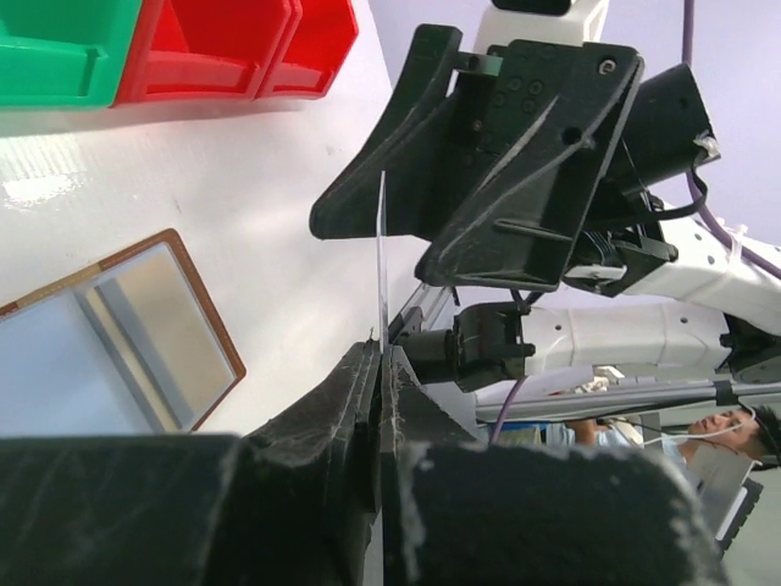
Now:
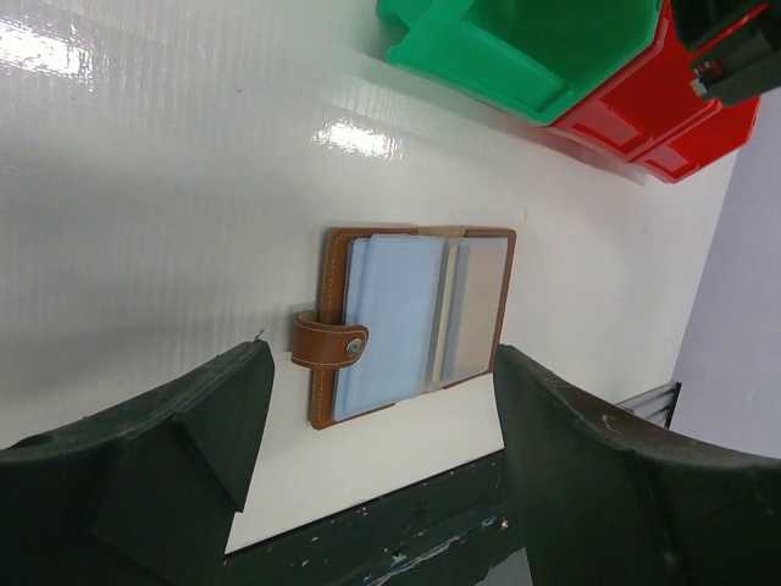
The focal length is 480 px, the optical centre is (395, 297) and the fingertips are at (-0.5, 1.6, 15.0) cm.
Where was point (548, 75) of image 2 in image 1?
[57, 46]
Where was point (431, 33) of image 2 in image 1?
out of view
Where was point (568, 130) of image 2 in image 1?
[145, 98]
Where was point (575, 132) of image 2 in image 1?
[157, 97]
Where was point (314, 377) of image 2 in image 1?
out of view
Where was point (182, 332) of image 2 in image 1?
out of view
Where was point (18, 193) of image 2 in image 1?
out of view
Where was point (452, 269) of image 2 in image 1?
[104, 311]
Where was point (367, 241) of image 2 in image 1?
out of view
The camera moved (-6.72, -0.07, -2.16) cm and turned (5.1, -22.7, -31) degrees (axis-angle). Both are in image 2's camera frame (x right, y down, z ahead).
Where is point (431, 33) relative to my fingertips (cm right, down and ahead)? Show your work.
Same point in image 1: out of view, so can't triangulate
Depth by eye ≈ 18.5 cm
Right of the camera = (x − centre x) × depth / focal length = (431 − 395) × 18.5 / 480 = 1.4 cm
Down from the camera = (y − centre y) × depth / focal length = (33 − 297) × 18.5 / 480 = -10.2 cm
Offset = (right, down, depth) − fingertips = (1.4, -10.2, 18.5) − (-0.5, 1.6, 15.0) = (1.9, -11.8, 3.5) cm
If I closed now, would that point be between the fingertips? no
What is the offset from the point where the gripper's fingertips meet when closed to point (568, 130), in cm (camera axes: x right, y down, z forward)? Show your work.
Same point in image 1: (145, 98)
Lens distortion: small
Corrected for the turn = (145, 98) rotated by (-5.1, 22.7, 31) degrees = (460, 116)
Shift in x = 460 − 568 = -108 px
Pixels from centre = 460 − 395 = 65 px
Depth = (focal length × move right − pixels from centre × move ahead) / shift = (480 × (-6.72) − 65 × (-2.16)) / (-108) = (-3225.6 − (-140.4)) / (-108) = -3085.2 / (-108) = 28.6 cm
Right of the camera ≈ 10.4 cm
Down from the camera ≈ -10.1 cm
Offset = (right, down, depth) − fingertips = (10.4, -10.1, 28.6) − (-0.5, 1.6, 15.0) = (10.9, -11.7, 13.6) cm
If I closed now, would that point be between the fingertips? no
